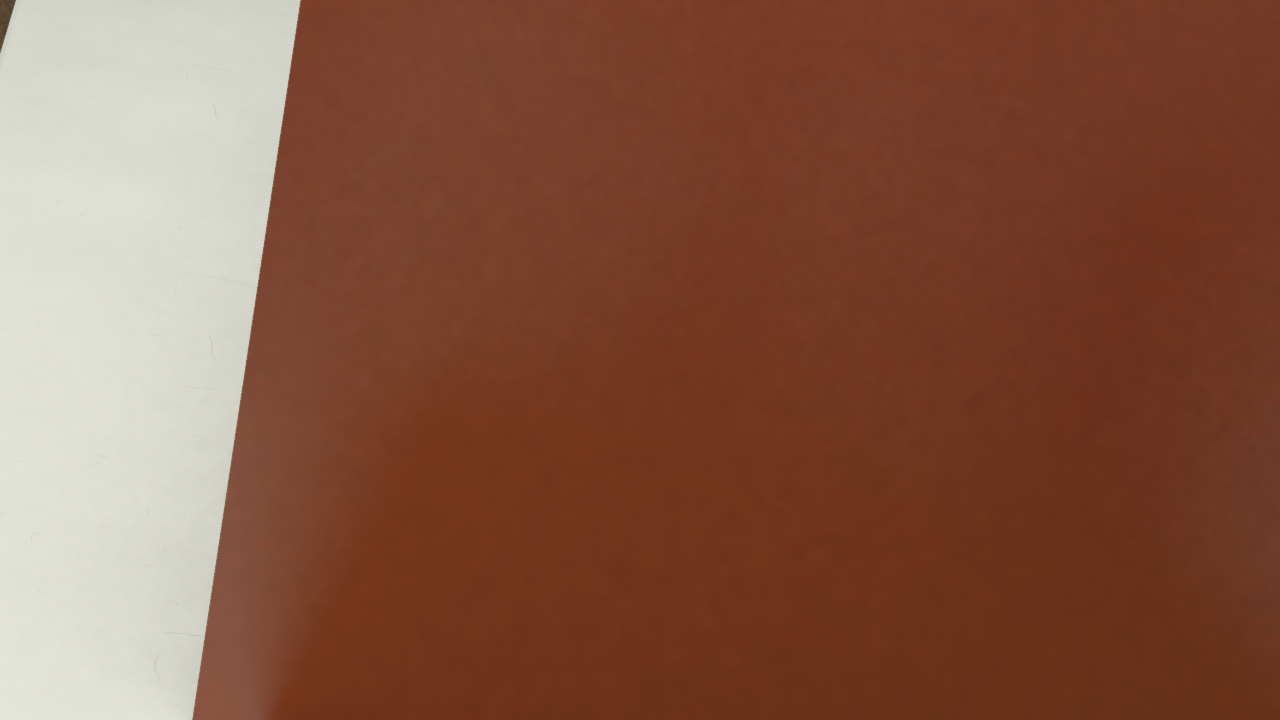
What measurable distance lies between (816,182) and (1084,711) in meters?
0.13

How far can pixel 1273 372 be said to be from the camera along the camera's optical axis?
0.39 metres

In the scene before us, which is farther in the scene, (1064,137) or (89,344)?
(89,344)

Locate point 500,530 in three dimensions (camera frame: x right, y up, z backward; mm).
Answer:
(-27, -33, -402)

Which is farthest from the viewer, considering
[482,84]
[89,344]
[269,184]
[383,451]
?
[269,184]

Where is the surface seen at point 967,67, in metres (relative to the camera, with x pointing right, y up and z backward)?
(0.057, 0.051, -0.361)

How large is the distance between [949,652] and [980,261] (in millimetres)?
85

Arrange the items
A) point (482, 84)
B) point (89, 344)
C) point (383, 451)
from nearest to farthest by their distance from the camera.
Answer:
point (482, 84) < point (383, 451) < point (89, 344)

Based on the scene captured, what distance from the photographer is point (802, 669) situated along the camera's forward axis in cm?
41.5

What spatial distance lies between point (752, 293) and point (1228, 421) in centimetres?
9.4

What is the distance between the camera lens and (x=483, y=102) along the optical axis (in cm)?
36.5

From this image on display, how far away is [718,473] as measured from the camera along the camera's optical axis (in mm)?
396

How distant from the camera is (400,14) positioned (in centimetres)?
35.8

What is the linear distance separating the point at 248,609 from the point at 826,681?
11.7 centimetres

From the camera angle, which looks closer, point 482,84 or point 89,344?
point 482,84

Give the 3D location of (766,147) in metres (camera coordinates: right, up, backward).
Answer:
(0.023, 0.038, -0.368)

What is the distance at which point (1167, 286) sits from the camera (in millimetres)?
379

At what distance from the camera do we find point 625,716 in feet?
1.38

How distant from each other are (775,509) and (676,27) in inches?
3.86

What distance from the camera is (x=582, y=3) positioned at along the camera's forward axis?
1.171 feet

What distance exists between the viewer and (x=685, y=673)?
0.42m
